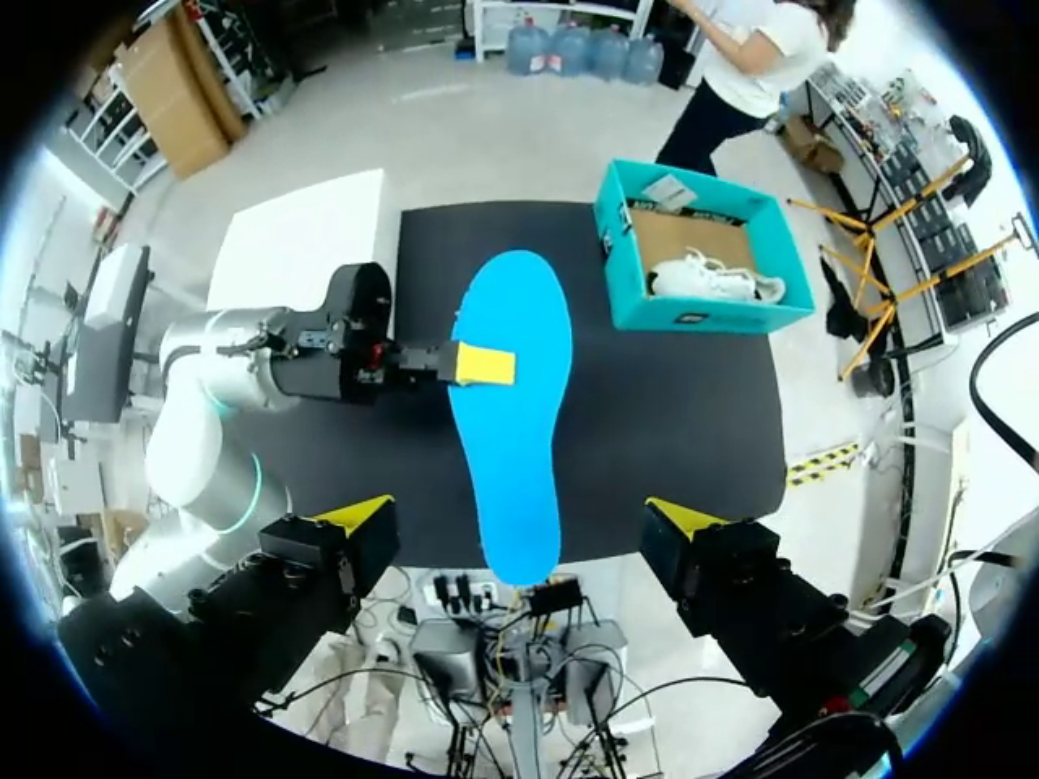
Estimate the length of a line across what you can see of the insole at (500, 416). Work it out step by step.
Actual size: about 7.0 cm
Opposite edges: (453, 414), (554, 420)
Size in pixels = sqrt((554 - 453)^2 + (420 - 414)^2) = 101 px
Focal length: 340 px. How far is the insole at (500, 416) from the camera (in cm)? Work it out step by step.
Distance = focal length * actual size / size in pixels = 340 * 7.0 / 101 = 23.6 cm
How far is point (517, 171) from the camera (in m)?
1.55
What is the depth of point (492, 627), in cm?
106.8
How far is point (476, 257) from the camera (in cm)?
62.5
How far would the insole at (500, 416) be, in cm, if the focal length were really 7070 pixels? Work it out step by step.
Distance = focal length * actual size / size in pixels = 7070 * 7.0 / 101 = 490.0 cm
